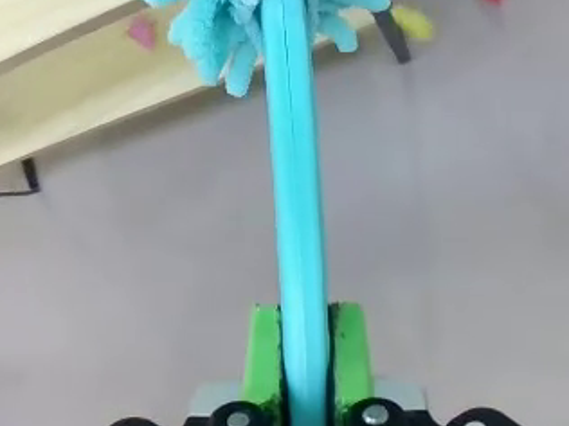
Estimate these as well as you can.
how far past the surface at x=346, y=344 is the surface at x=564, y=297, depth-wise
0.386 m

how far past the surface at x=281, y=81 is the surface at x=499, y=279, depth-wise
0.401 m

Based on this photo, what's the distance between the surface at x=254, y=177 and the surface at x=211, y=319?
0.144 m

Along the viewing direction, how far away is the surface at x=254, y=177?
0.599 m

